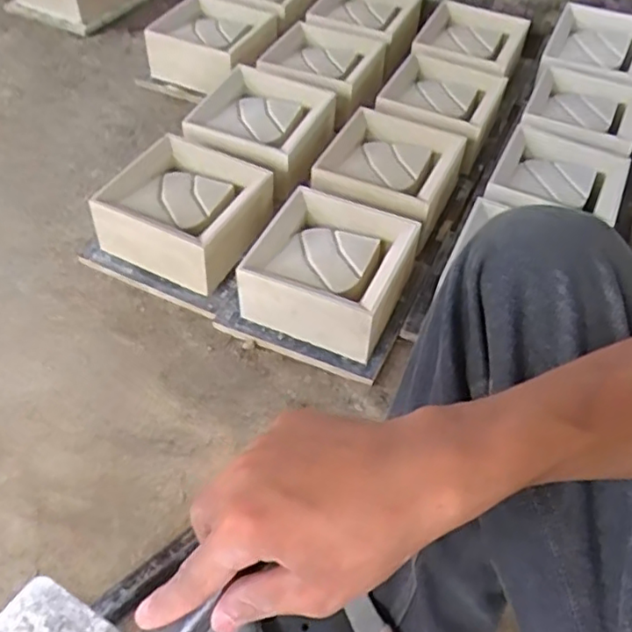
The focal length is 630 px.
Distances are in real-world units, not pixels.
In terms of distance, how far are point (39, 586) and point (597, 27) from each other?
1.420m

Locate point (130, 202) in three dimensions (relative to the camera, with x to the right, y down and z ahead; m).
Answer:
(-0.277, -0.170, 0.944)

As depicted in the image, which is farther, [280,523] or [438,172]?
[438,172]

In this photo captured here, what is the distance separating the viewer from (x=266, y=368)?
89.0 centimetres

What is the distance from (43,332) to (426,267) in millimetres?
570

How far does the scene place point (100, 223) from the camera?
0.930 m

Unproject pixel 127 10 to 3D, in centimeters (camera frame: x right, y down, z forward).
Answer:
(-43.2, -70.2, 145.0)

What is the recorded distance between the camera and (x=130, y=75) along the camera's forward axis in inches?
52.11

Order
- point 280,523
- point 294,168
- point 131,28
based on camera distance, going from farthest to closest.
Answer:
point 131,28 → point 294,168 → point 280,523

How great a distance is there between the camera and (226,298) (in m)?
0.942

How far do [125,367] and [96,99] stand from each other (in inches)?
26.05

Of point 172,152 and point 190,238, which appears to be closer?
point 190,238

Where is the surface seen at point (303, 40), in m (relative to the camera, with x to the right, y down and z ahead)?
(-0.025, -0.543, 1.247)

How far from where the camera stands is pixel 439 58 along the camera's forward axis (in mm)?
1214

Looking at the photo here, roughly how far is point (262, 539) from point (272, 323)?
640 mm

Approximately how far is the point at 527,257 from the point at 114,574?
55.7cm

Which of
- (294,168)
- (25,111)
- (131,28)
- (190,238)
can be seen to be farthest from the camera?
(131,28)

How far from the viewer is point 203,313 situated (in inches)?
36.81

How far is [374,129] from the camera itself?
3.520 ft

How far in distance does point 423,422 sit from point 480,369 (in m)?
0.122

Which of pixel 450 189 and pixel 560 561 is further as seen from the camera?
pixel 450 189

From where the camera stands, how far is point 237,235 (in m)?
0.956

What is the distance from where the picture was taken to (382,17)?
1.297 m
